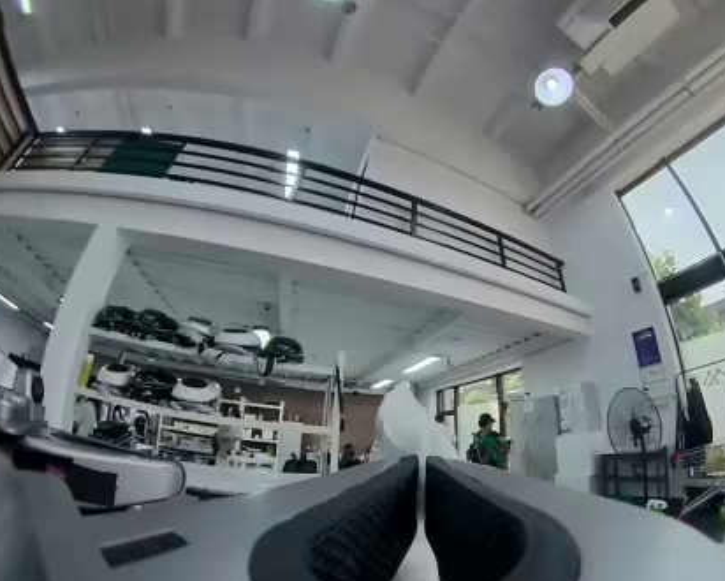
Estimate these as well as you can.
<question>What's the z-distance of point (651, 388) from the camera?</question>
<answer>173.9 cm</answer>
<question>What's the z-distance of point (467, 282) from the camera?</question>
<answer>248.1 cm</answer>
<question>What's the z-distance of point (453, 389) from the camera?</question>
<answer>576.4 cm</answer>
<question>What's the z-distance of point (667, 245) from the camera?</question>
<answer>200.9 cm</answer>
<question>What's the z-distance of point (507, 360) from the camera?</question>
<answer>415.7 cm</answer>
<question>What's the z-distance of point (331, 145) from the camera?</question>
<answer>431.5 cm</answer>
